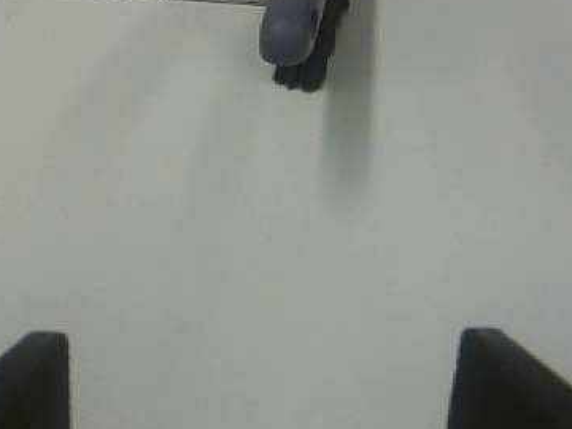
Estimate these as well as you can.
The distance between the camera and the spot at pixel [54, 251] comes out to 46 centimeters.
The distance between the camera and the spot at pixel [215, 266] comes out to 46 centimeters.
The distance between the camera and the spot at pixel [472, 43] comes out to 61 centimeters.
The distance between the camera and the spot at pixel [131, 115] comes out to 54 centimeters.
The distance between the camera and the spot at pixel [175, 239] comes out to 47 centimeters.
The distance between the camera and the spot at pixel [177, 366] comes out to 41 centimeters.
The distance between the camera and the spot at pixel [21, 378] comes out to 10 centimeters.
